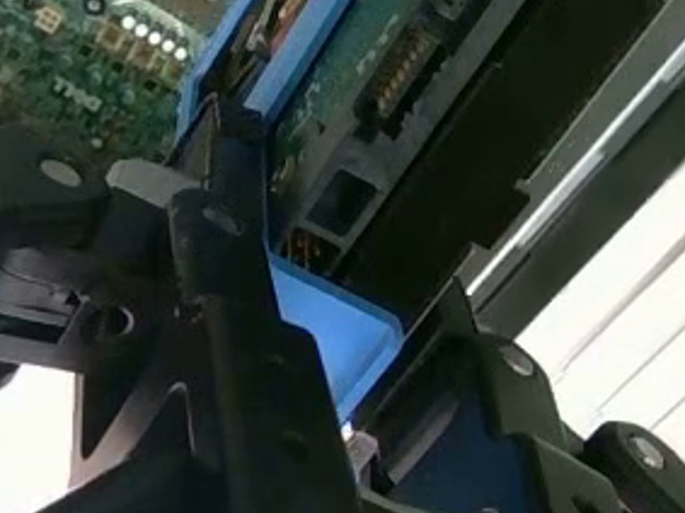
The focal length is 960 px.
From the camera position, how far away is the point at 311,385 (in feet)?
0.305

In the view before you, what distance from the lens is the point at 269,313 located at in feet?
0.349

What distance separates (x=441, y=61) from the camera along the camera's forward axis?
12.8 centimetres

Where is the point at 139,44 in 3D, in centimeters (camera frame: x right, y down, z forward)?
(-10.1, -10.6, 47.0)

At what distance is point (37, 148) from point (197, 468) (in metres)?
0.049

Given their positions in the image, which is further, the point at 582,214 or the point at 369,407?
the point at 582,214

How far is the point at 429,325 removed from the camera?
0.467 ft

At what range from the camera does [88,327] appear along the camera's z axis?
0.369ft

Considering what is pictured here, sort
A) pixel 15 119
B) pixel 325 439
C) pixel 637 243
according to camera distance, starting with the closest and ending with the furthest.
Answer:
pixel 325 439, pixel 15 119, pixel 637 243

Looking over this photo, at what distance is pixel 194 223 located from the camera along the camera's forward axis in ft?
0.382

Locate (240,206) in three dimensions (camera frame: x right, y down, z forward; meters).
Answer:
(-0.014, -0.007, 0.127)

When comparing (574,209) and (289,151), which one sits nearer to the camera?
(289,151)

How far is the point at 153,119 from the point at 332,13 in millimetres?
357

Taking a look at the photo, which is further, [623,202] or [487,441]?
[623,202]

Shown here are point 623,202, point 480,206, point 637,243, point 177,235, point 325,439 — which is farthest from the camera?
point 637,243

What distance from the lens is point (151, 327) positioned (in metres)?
0.113

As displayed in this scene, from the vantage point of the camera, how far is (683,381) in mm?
624

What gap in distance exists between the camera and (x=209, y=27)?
471 millimetres

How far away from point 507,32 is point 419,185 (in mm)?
23

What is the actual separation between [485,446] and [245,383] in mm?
39

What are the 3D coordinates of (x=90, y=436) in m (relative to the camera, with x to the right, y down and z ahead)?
(-0.029, 0.021, 0.109)

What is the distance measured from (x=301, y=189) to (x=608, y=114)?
23.4 centimetres

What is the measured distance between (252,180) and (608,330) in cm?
49.6
